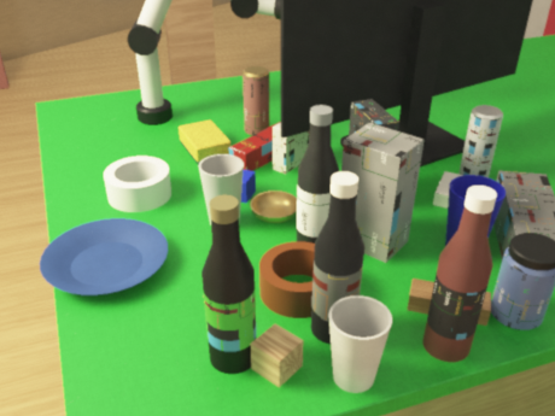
In camera coordinates, the box at 384,186 has a depth of eighty-five centimetres.
A string stretched from the monitor at 399,30 to the bottle at 228,291 would measure sixty-four centimetres.
Seen from the camera, the bottle at 228,291 lies at a depth of sixty-six centimetres.
distance from the spot at pixel 215,121 to the box at 384,186 is roughly fifty-eight centimetres
Of the spot at pixel 41,316 and the monitor at 399,30, the one with the larger depth is the spot at pixel 41,316.
From where the picture was taken, the spot at pixel 232,94 is about one hundred forty-five centimetres away.
The z-distance from the camera to the spot at pixel 550,259 is seventy-four centimetres.
